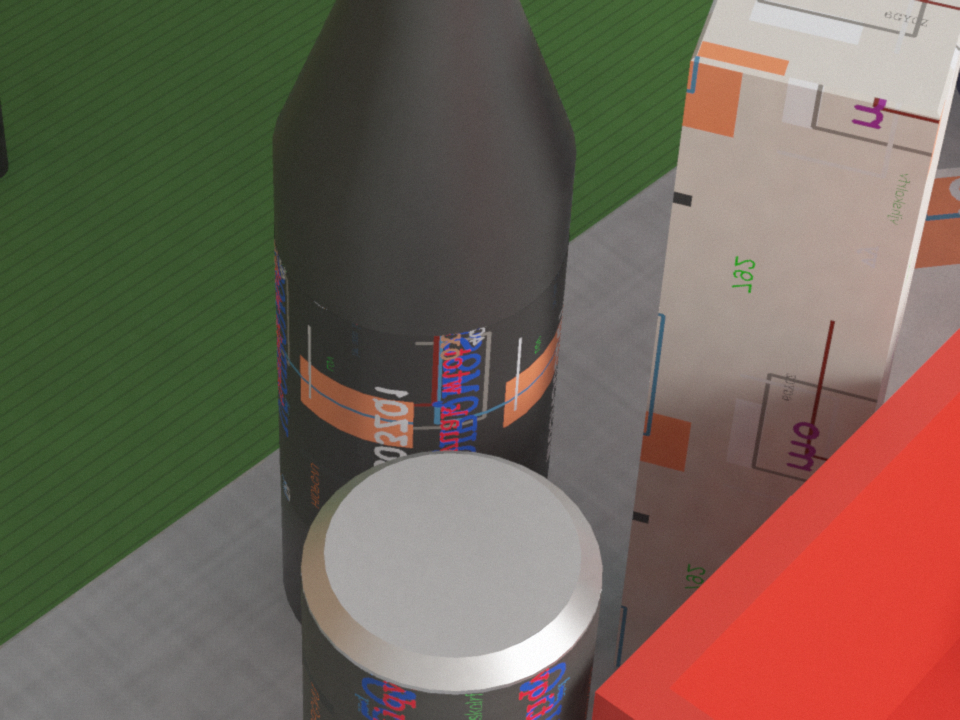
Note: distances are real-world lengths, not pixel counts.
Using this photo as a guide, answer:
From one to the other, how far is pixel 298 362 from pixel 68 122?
1.274 meters

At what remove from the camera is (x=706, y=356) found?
0.548 meters

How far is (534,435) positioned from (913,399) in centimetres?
9.1

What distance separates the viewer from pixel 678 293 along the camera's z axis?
0.538 metres

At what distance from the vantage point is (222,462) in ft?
5.334

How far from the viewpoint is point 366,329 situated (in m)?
0.544

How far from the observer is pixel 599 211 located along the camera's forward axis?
177.5 centimetres

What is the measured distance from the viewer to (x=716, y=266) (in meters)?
0.529

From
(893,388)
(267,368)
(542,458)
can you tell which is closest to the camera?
(542,458)

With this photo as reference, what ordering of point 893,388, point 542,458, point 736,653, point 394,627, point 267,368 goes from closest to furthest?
point 394,627 < point 736,653 < point 542,458 < point 893,388 < point 267,368

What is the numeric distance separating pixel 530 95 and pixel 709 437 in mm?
87

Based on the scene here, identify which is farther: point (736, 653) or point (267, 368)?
point (267, 368)

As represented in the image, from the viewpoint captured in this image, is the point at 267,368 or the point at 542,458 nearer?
the point at 542,458

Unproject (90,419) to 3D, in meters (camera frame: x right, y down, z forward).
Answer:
(-0.231, 0.035, 1.644)

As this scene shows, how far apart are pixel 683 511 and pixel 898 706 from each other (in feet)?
0.262

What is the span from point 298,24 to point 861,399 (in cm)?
137.4

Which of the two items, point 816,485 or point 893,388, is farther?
point 893,388

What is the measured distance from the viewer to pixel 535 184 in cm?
53.0

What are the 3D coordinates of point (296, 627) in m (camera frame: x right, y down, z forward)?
(-0.042, 0.061, 0.637)

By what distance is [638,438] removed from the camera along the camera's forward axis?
0.679 metres

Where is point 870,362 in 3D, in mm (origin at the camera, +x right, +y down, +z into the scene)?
(75, 0, 536)

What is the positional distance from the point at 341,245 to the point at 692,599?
97 millimetres

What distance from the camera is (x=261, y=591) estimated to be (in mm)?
643
